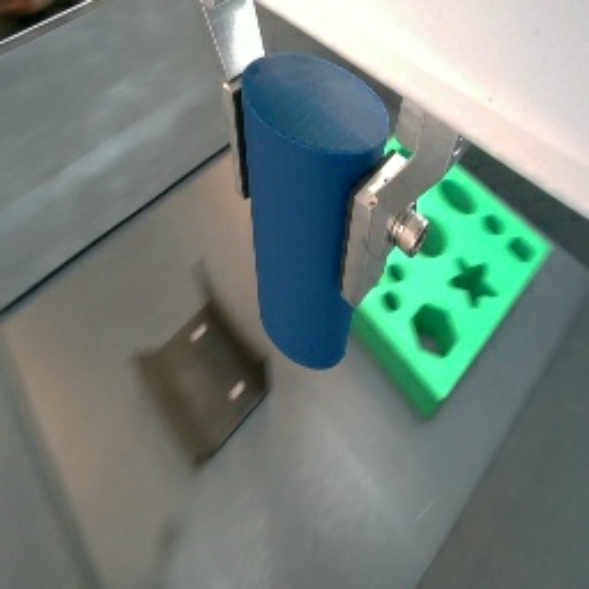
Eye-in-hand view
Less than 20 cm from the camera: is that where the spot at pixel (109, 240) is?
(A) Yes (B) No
(B)
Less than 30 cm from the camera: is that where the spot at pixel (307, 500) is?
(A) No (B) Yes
(A)
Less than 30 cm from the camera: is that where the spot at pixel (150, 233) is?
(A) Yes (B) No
(B)
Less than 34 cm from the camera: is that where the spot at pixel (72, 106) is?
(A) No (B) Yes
(A)
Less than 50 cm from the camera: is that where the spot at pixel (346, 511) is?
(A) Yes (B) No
(A)
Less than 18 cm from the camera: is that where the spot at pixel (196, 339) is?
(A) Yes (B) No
(B)
